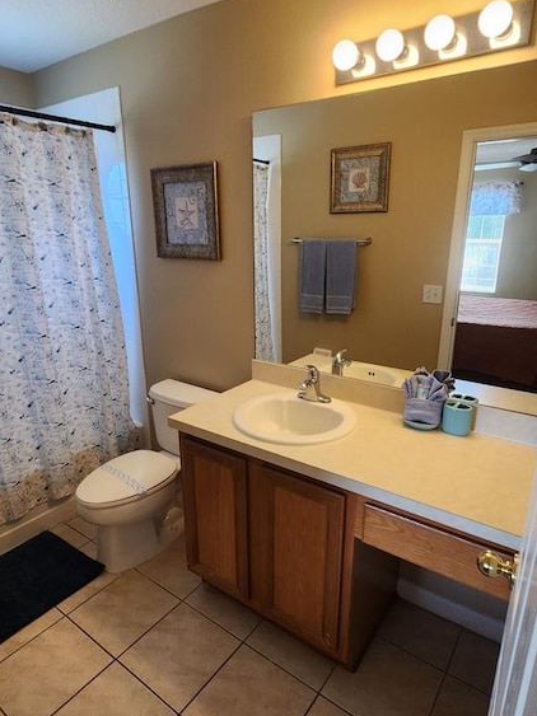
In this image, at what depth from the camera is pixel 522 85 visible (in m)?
1.26

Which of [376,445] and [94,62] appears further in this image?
[94,62]

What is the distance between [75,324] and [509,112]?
207 cm

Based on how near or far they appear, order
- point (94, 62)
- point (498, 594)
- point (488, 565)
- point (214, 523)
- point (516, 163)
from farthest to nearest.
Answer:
point (94, 62) → point (214, 523) → point (516, 163) → point (498, 594) → point (488, 565)

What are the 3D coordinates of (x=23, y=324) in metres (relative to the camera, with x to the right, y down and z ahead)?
(-1.16, -0.16, 2.10)

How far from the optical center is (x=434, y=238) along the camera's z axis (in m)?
1.48

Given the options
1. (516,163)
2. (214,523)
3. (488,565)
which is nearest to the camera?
(488,565)

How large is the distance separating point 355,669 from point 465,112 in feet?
6.22

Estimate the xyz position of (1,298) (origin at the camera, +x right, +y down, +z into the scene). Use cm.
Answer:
(-121, -27, 200)

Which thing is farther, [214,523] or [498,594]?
[214,523]

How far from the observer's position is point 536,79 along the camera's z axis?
1242 mm

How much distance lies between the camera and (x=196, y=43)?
188 centimetres

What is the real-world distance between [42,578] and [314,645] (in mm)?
1288

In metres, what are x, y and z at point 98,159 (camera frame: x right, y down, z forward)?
(-0.93, -1.08, 2.42)

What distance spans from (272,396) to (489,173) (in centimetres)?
108

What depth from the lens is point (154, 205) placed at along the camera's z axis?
2.25 meters

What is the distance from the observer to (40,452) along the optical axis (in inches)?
89.0

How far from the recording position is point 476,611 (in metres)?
1.69

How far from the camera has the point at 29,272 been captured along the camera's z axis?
2.08 m

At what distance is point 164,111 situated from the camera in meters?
2.08

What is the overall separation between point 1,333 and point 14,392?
285 millimetres

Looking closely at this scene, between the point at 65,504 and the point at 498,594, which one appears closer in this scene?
the point at 498,594

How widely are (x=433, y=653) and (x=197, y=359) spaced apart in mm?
1626
